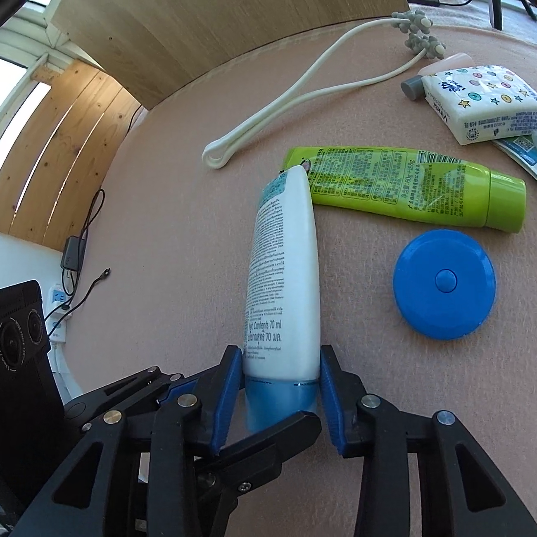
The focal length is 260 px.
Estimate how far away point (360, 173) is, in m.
0.127
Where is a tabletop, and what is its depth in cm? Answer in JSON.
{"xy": [194, 207], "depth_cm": 21.4}
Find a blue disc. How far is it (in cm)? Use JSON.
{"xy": [444, 284], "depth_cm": 9.2}
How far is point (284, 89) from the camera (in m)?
0.195
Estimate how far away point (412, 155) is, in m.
0.109
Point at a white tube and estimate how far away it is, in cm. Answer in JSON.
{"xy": [283, 273], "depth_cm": 11.3}
